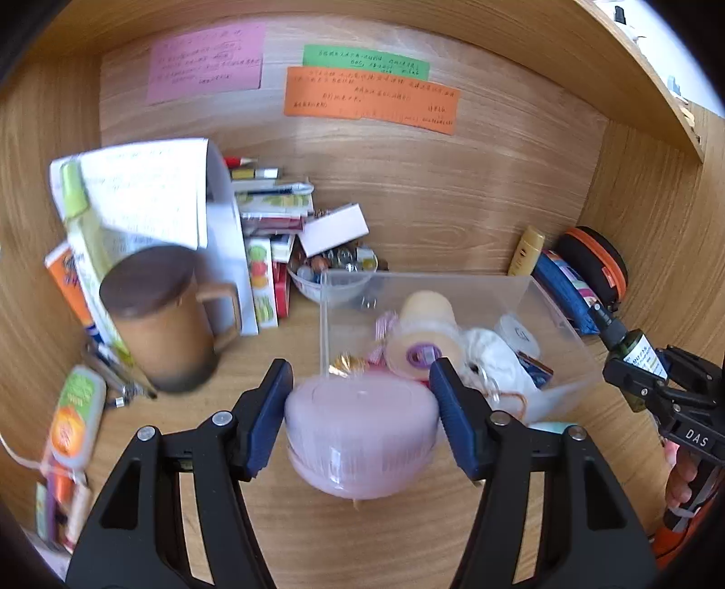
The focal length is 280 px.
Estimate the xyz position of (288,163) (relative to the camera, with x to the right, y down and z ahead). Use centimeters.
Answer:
(-8.7, -15.4, 29.9)

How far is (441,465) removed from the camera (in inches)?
7.70

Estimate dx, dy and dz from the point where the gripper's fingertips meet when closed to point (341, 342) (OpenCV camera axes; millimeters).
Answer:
(-21, 19, 165)

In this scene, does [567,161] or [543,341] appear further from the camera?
[567,161]

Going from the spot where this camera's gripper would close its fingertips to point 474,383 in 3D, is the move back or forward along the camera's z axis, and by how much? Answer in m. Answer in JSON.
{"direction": "forward", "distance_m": 0.078}

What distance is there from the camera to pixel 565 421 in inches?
8.90

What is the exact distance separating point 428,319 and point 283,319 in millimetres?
176

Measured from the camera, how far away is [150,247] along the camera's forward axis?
0.198m

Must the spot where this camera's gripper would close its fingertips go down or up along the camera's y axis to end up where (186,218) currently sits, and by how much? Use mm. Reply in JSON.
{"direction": "up", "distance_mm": 82}

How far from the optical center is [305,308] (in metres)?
0.332

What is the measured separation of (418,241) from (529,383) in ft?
0.827

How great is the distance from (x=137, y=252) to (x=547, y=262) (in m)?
0.542

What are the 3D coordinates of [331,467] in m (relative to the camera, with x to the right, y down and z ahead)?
(-0.009, 0.054, 0.074)

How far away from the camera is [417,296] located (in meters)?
0.248

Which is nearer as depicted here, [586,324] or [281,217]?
[281,217]

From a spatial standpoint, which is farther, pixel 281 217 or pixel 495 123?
pixel 495 123

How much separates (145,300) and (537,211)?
531 millimetres

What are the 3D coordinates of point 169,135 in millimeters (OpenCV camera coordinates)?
(-233, -190, 236)

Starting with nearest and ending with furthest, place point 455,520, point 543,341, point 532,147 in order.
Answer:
point 455,520 → point 543,341 → point 532,147

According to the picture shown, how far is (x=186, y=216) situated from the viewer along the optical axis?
14.5 cm

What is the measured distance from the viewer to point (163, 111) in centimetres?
21.4

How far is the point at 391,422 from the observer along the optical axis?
7.8cm

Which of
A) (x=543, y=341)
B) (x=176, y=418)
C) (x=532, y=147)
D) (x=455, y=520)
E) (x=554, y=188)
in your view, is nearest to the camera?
(x=455, y=520)

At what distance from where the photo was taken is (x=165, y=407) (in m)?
0.198

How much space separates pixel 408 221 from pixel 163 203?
12.05 inches

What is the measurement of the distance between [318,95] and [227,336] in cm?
27.4

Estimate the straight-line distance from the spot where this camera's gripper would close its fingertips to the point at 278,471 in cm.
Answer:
13.4
